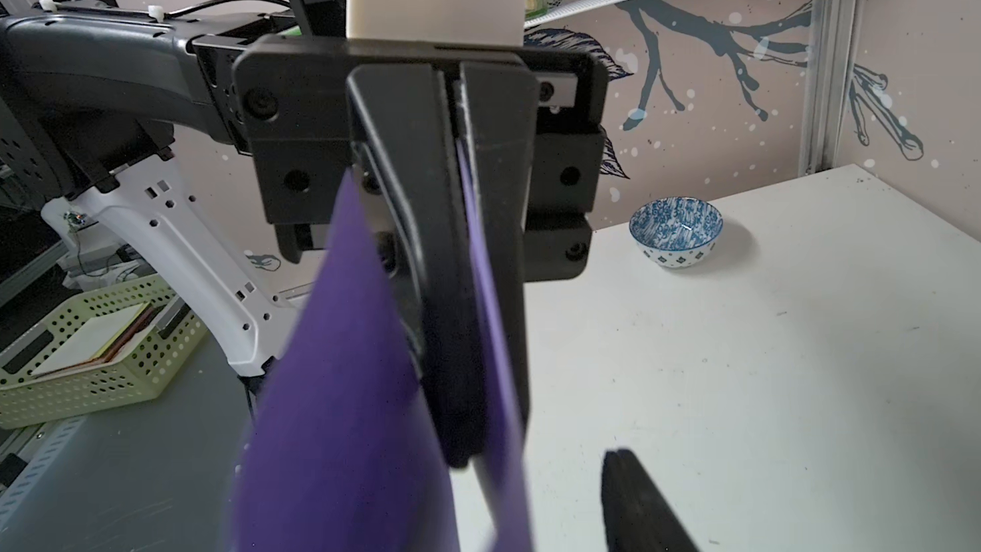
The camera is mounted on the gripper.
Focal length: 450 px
fingertip distance (the purple sheet at 347,545): 53mm
